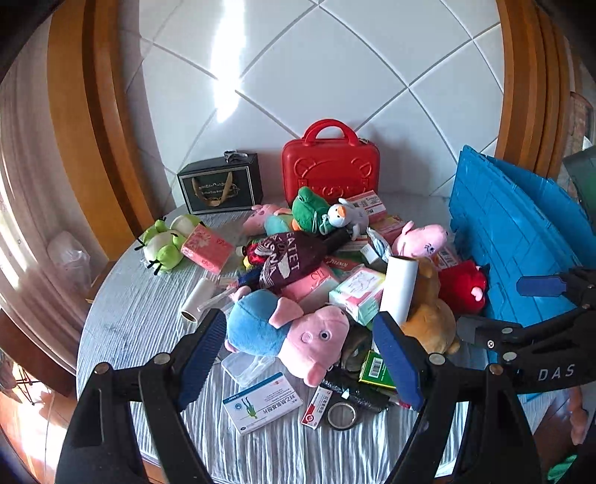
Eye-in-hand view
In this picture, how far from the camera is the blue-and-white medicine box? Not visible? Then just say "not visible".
~12.6 inches
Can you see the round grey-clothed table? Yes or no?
yes
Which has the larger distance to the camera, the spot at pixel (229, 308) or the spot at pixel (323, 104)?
the spot at pixel (323, 104)
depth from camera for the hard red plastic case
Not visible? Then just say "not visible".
~24.6 inches
